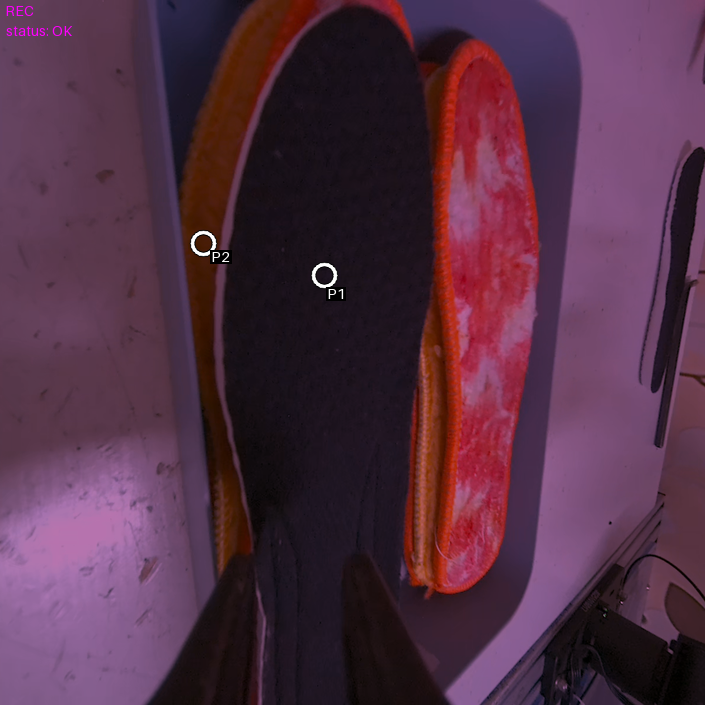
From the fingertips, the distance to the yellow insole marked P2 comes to 8.2 centimetres.
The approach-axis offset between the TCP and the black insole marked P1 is 4.1 centimetres.
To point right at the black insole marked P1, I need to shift 0.6 centimetres to the right and 5.7 centimetres up.
